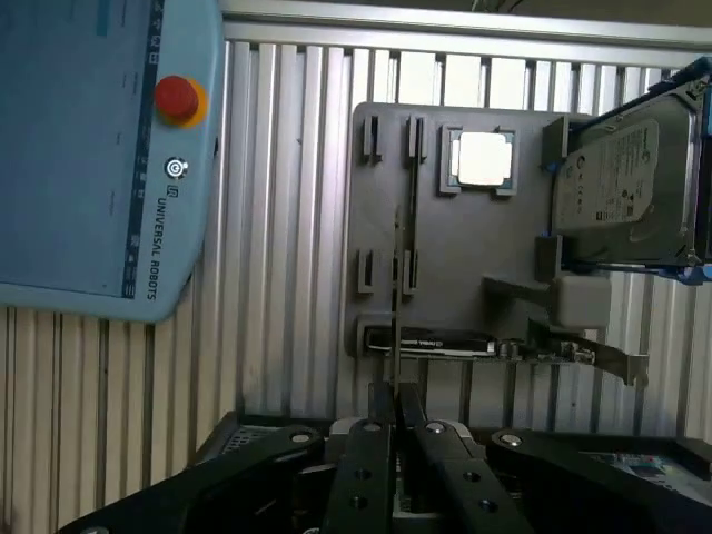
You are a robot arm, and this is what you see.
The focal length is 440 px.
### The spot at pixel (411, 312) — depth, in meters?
0.375m

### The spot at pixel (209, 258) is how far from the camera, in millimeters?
375mm

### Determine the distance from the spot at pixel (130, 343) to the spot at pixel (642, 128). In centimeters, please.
41.5cm

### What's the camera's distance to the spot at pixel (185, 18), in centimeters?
32.7cm

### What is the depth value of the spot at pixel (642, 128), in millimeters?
265mm

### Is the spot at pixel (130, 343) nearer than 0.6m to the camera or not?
yes

